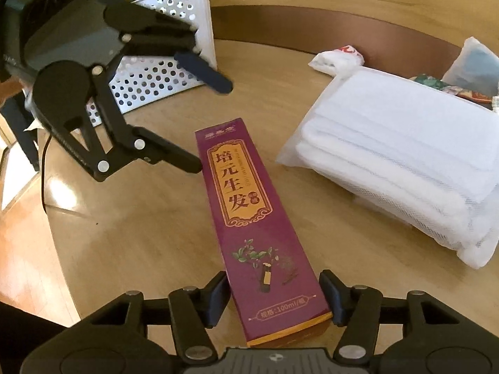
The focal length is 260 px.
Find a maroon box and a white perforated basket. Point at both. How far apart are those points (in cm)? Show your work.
Maroon box: at (279, 298), depth: about 11.1 cm
White perforated basket: at (141, 81), depth: about 30.7 cm
Difference across the image: about 30.6 cm
Depth difference = 30.7 - 11.1 = 19.6 cm
Straight-line distance = sqrt(difference across the image^2 + depth difference^2) = sqrt(30.6^2 + 19.6^2) = 36.3 cm
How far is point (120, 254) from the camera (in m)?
0.19
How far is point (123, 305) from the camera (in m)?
0.07
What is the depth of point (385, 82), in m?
0.21
